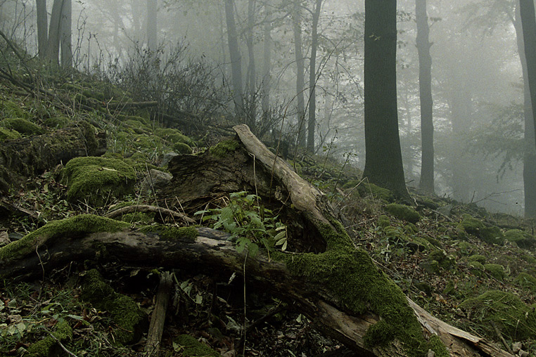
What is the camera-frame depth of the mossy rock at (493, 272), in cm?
613.7
